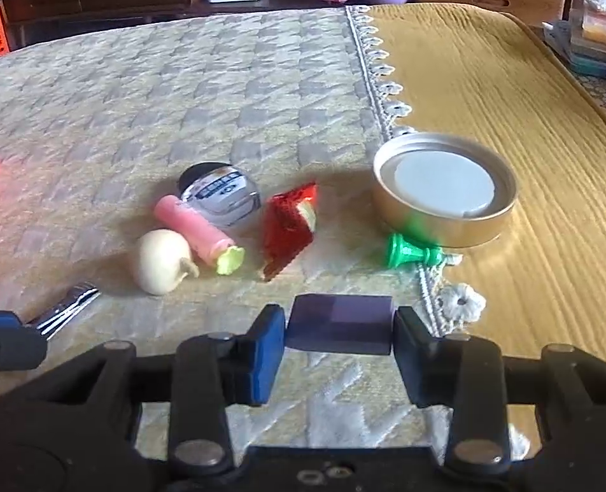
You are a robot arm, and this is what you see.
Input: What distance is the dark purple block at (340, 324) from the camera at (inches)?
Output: Around 5.2 inches.
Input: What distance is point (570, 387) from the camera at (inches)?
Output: Around 2.8 inches.
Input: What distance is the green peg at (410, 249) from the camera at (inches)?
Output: Around 8.4 inches.
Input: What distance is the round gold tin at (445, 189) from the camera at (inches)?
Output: Around 8.9 inches.
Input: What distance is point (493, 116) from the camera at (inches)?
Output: Around 12.4 inches.
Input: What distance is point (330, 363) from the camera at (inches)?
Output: Around 7.4 inches.
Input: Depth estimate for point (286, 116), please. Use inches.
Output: Somewhere near 13.0 inches.
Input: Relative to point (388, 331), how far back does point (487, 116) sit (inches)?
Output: Estimated 7.4 inches.
